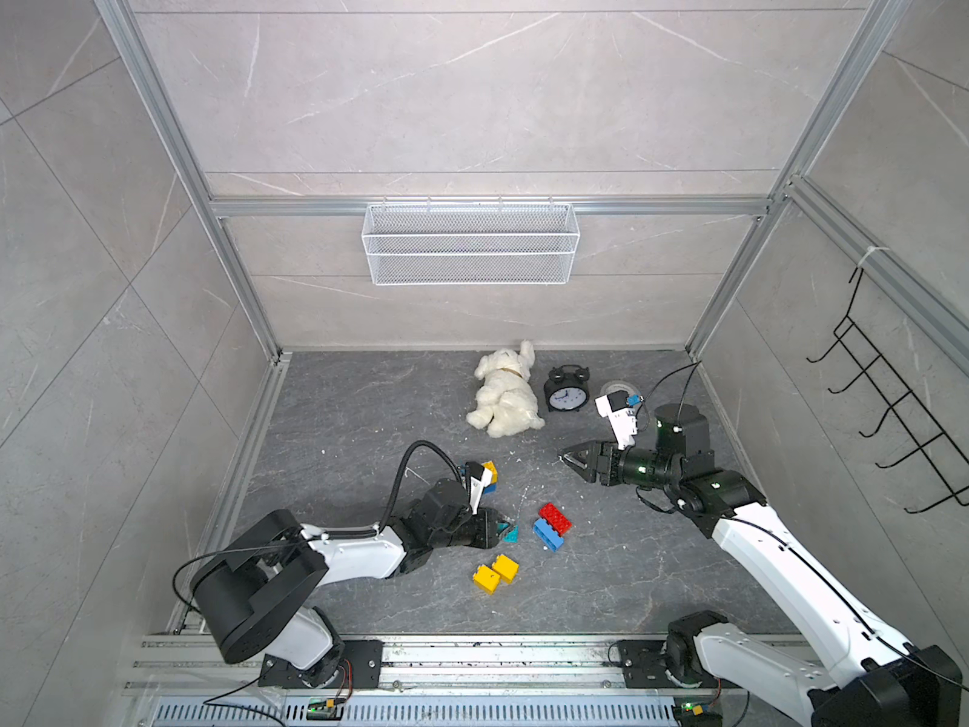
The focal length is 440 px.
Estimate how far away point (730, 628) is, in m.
0.635
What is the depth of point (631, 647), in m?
0.761
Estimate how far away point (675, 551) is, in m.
0.878
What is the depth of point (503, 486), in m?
0.972
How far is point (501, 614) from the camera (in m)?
0.807
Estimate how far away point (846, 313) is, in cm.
77.2
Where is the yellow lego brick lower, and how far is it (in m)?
(488, 579), 0.818 m
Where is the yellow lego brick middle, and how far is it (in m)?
(507, 569), 0.831 m
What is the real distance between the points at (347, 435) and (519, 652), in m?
0.586
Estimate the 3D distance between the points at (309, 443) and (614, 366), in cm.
81.1
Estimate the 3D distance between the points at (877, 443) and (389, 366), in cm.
100.9
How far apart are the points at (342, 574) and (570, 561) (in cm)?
49.9
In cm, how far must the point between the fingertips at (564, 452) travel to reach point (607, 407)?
11.2
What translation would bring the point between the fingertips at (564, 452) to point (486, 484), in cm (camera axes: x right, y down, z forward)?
-13.2, 6.4, 4.4
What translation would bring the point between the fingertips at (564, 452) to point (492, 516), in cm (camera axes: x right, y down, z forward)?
-12.5, 10.7, -0.8
